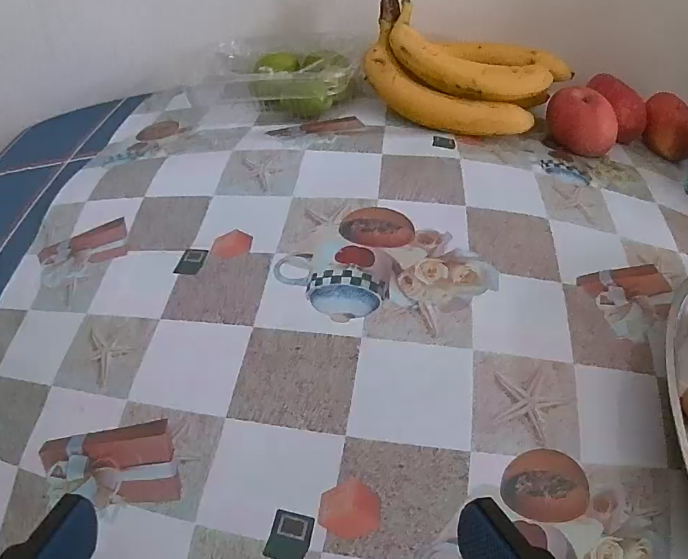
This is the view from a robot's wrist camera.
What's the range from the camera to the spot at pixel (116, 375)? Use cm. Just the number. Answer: 24.4
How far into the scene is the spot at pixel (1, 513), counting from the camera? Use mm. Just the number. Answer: 179
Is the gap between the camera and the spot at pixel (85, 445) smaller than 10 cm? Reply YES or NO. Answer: NO
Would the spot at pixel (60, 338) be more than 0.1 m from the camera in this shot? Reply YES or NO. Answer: YES
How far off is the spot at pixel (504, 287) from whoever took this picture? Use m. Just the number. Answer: 0.275
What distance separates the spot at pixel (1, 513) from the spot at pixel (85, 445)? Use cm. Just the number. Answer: 8.0
